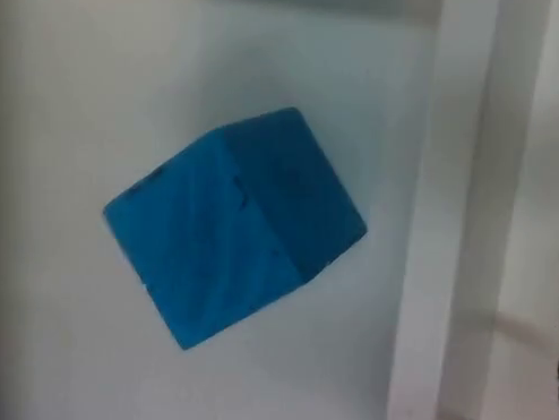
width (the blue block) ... 5cm
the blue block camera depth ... 19cm
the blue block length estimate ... 7cm
